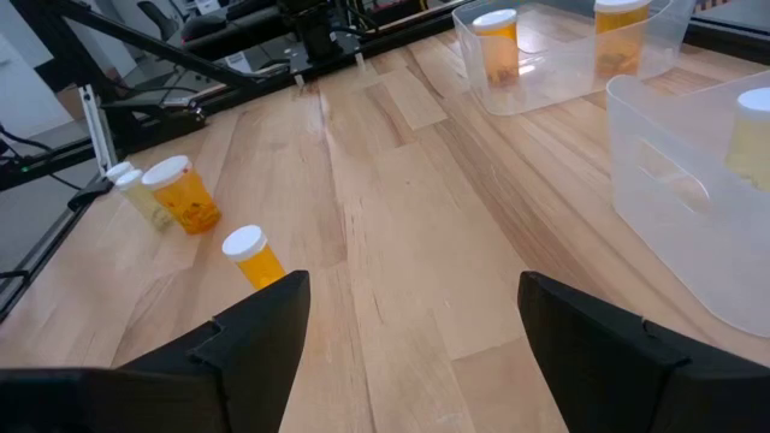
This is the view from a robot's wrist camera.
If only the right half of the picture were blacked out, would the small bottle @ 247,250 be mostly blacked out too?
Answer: no
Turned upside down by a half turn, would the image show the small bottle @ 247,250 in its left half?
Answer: no
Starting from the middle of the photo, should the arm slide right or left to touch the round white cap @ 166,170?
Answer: left
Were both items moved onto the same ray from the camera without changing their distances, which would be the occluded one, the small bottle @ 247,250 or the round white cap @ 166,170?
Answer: the round white cap
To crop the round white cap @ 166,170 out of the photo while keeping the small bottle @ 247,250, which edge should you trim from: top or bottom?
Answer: top
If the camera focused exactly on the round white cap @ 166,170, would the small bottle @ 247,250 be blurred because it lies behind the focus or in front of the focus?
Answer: in front of the focus
